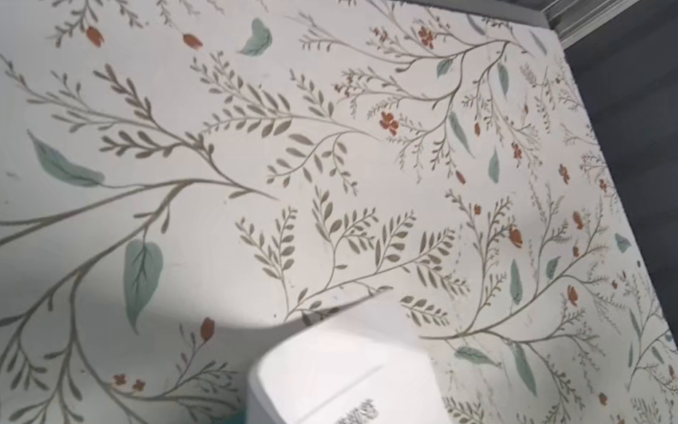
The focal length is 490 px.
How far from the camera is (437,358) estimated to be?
0.265 metres

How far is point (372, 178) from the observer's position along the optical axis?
0.921 ft

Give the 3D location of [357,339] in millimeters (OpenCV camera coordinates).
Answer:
(8, 58, 231)

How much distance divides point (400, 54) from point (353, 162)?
10.1 cm

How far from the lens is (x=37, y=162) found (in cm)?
17.1

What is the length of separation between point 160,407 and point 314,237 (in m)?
0.103

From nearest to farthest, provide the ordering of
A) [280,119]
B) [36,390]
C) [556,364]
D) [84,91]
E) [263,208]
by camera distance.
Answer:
1. [36,390]
2. [84,91]
3. [263,208]
4. [280,119]
5. [556,364]

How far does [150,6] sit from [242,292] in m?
0.125

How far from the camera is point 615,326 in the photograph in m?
0.411

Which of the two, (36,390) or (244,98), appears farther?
(244,98)

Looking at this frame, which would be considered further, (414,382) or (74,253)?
(414,382)

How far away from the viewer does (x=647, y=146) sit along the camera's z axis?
1.827ft

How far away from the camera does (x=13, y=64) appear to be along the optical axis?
17.8cm

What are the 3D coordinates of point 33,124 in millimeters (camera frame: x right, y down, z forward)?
(-109, -28, 175)

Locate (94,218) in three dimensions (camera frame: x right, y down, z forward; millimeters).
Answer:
(-90, 3, 176)

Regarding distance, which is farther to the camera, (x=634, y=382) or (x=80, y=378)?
(x=634, y=382)

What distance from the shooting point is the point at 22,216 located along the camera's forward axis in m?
0.161

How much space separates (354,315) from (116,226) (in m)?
0.115

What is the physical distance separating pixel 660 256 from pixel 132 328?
0.575 meters

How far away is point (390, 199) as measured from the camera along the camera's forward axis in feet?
0.933

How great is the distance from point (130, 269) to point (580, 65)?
1.892 feet

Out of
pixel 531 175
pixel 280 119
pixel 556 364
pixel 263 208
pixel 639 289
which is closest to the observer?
pixel 263 208

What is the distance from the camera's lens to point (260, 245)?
0.218m
